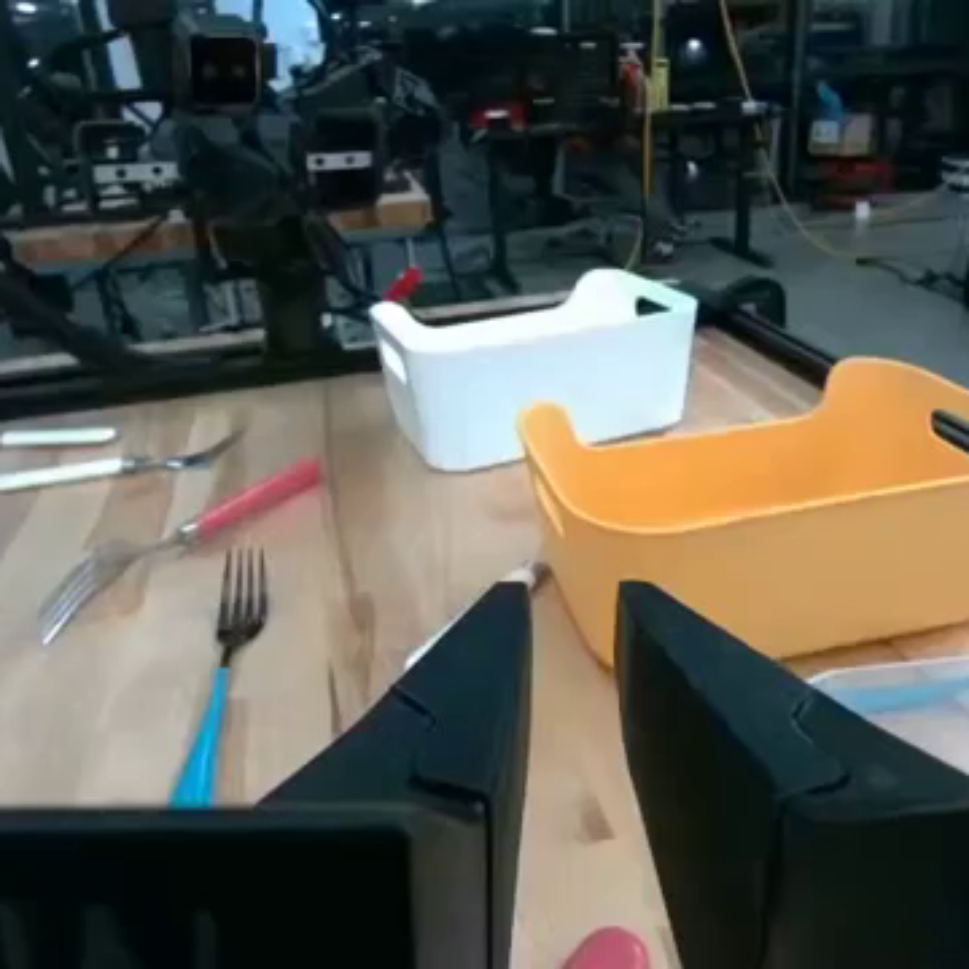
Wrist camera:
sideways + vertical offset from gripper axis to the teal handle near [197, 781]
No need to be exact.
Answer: To line the gripper up with the teal handle near [197, 781] in its own frame, it should move 12 centimetres left and 15 centimetres down.
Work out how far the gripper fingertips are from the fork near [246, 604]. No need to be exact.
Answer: Right now, the fork near [246, 604] is 34 centimetres from the gripper tips.
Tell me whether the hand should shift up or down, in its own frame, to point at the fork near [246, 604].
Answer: In the tool frame, pointing straight at the fork near [246, 604] requires the gripper to move down.
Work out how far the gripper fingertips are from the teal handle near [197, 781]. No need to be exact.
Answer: Right now, the teal handle near [197, 781] is 25 centimetres from the gripper tips.
